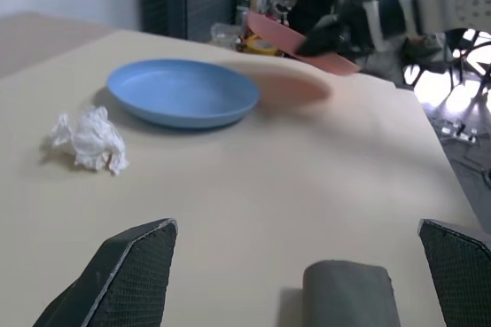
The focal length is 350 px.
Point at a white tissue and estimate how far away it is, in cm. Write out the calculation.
Location: (95, 143)
Edges: (61, 151), (120, 137)
Apparent span = sqrt((120 - 61)^2 + (151 - 137)^2) = 61 px
Physical span: about 5.5 cm
Distance = focal length * physical span / apparent span = 350 * 5.5 / 61 = 31.6 cm
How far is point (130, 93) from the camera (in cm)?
45.1
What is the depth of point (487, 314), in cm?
7.1
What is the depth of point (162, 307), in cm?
9.0
